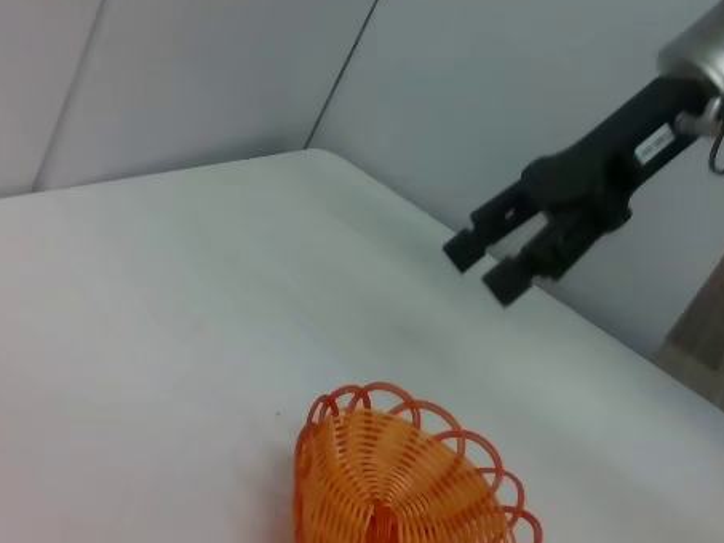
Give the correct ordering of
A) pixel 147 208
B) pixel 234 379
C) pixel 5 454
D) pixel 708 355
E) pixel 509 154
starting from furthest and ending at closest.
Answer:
pixel 708 355
pixel 509 154
pixel 147 208
pixel 234 379
pixel 5 454

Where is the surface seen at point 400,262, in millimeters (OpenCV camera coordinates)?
(31, -7, 775)

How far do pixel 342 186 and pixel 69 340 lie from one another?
40.5 cm

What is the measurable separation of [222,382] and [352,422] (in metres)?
0.100

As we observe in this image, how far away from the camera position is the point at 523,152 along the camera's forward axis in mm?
853

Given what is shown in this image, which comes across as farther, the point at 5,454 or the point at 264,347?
the point at 264,347

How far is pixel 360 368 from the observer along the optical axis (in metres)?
0.606

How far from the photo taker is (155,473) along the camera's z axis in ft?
1.467

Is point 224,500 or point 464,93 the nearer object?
point 224,500

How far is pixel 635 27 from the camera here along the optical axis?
2.566 feet

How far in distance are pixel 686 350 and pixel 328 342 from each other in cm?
192.5

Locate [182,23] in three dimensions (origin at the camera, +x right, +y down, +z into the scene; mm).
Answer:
(-119, -165, 643)

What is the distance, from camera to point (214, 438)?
0.486m

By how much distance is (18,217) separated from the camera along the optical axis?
0.582m

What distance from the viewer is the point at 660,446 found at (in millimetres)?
699

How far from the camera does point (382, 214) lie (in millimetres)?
851

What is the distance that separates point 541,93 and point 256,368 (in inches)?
16.03
